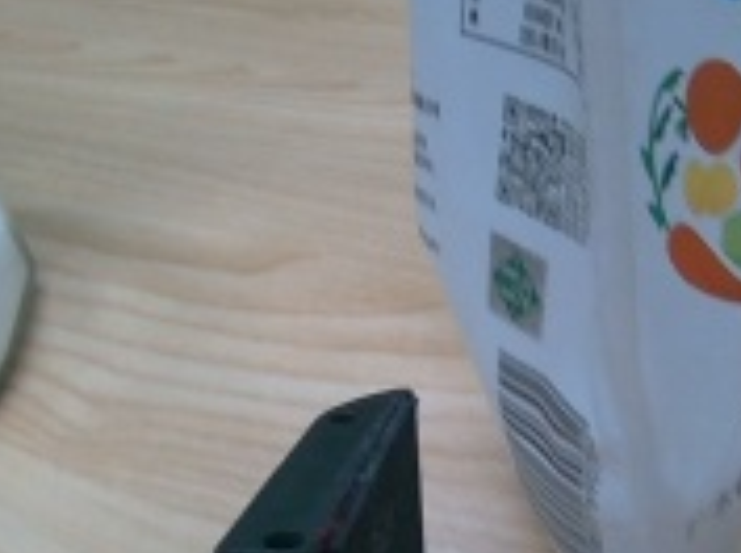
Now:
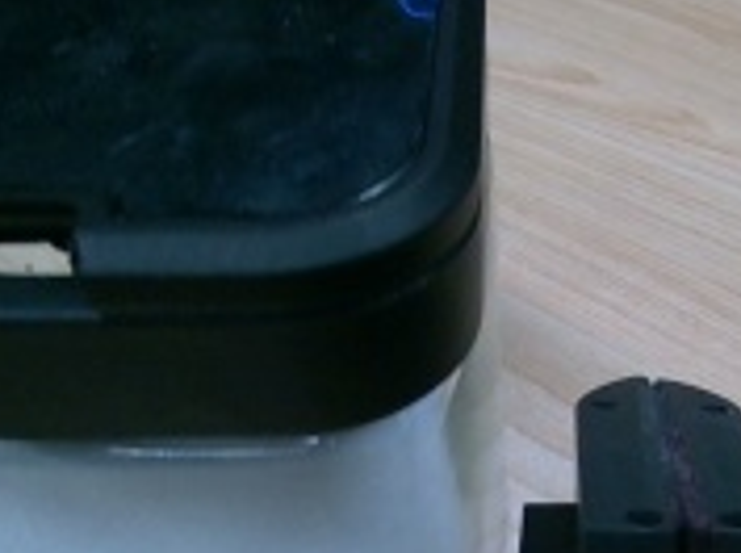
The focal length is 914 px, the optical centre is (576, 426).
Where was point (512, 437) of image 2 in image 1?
[59, 277]
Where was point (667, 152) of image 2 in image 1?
[217, 94]
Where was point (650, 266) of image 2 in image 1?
[186, 163]
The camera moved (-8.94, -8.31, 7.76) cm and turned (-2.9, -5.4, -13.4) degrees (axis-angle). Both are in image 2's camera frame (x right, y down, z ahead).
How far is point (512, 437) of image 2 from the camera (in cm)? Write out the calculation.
Match in image 1: (59, 277)
Lens distortion: small
With the camera's turn undone = (59, 277) rotated by (2.9, 5.4, 13.4) degrees = (212, 135)
Disparity in y = 135 - 437 = -302 px
Pixels from centre = 135 - 426 = -291 px
Depth = (focal length × move down - pixels from centre × move ahead) / disparity = (914 × (-8.31) - (-291) × 7.76) / (-302) = (-7595.34 - (-2258.16)) / (-302) = -5337.18 / (-302) = 17.7 cm
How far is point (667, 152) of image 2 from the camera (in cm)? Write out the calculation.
Match in image 1: (217, 94)
Lens distortion: small
With the camera's turn undone = (217, 94) rotated by (2.9, 5.4, 13.4) degrees = (396, -13)
Disparity in x = 396 - 667 = -271 px
Pixels from centre = 396 - 576 = -180 px
Depth = (focal length × move right - pixels from centre × move ahead) / disparity = (914 × (-8.94) - (-180) × 7.76) / (-271) = (-8171.16 - (-1396.8)) / (-271) = -6774.36 / (-271) = 25.0 cm
